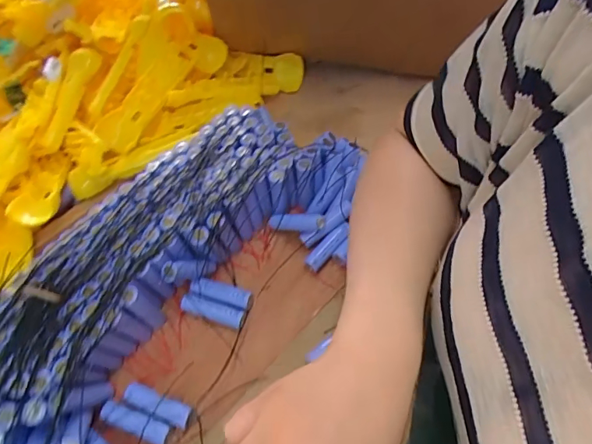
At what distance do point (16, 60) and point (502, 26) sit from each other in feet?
1.98

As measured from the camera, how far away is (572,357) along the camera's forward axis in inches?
8.42

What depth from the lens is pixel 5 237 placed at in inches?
18.93

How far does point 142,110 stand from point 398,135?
330 mm

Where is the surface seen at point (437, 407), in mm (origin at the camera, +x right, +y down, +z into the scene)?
(132, 173, 416)

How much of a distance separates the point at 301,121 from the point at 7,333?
42.6cm

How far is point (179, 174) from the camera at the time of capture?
47.5cm

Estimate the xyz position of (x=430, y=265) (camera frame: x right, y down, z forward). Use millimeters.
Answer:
(108, 35, 358)

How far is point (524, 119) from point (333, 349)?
18.6 centimetres

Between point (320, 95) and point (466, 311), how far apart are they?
45.2 centimetres

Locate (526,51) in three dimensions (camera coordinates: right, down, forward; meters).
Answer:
(0.132, -0.098, 0.256)

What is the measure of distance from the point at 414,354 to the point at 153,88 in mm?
434

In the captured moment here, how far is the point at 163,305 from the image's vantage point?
0.46 meters

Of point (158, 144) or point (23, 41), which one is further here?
point (23, 41)

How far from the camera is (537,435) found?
223 millimetres

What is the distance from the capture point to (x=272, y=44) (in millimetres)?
773

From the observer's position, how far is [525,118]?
0.877 feet

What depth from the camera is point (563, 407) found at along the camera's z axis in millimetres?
214

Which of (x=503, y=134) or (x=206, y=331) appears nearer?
(x=503, y=134)

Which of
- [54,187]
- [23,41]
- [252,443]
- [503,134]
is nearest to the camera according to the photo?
[252,443]

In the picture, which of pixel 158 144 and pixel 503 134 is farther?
pixel 158 144

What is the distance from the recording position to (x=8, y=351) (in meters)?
0.38

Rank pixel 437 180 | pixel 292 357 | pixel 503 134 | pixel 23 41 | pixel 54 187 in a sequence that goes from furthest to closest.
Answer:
pixel 23 41 > pixel 54 187 > pixel 292 357 > pixel 437 180 > pixel 503 134
